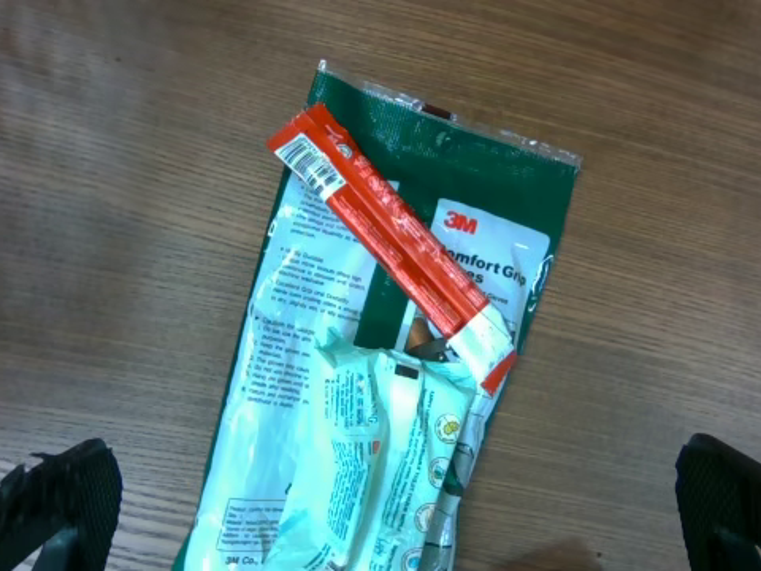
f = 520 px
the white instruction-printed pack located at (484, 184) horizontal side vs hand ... right
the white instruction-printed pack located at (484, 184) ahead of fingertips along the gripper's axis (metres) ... 0.18
